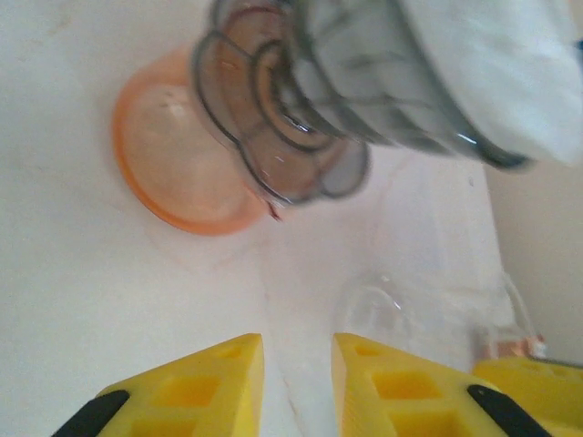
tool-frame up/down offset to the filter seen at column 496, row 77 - up 0.066 m
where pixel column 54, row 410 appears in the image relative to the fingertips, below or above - below
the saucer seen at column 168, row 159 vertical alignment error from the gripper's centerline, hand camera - up 0.014 m
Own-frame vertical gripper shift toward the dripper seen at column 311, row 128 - up
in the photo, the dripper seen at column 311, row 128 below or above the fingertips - above
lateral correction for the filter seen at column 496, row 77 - right
